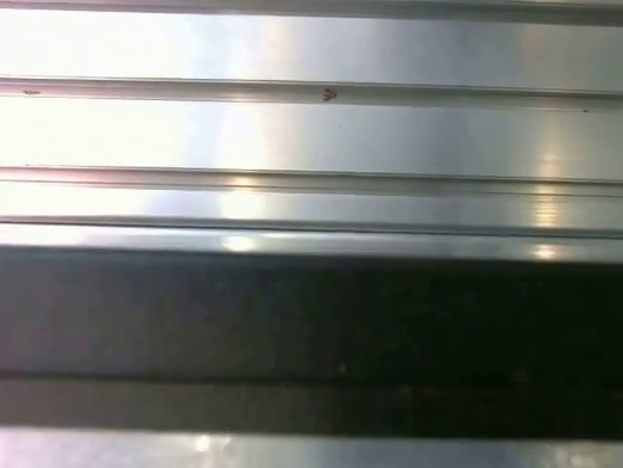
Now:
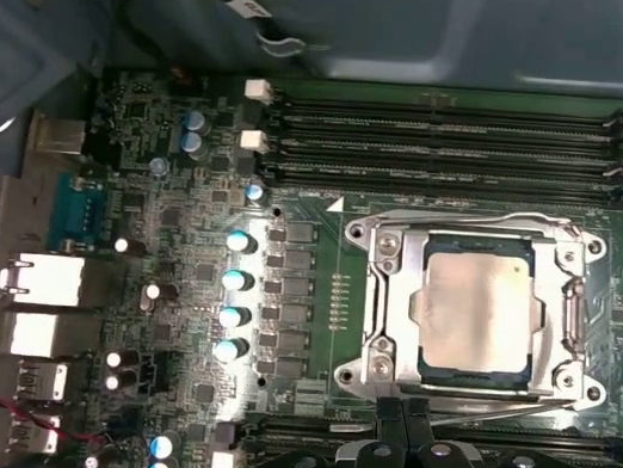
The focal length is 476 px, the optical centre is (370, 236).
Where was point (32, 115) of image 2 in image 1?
out of view
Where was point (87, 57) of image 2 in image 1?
out of view
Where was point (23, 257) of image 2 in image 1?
out of view
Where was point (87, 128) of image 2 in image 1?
out of view
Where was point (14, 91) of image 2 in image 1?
out of view
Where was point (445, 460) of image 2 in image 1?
on the gripper
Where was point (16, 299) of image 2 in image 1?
out of view
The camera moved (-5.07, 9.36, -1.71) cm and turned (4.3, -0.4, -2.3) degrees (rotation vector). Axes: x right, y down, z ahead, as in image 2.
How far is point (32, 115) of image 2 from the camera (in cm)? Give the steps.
Same point in image 1: out of view, so can't triangulate
Depth by eye ≈ 16.3 cm
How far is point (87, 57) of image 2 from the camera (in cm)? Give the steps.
Same point in image 1: out of view, so can't triangulate
Depth by eye ≈ 15.2 cm
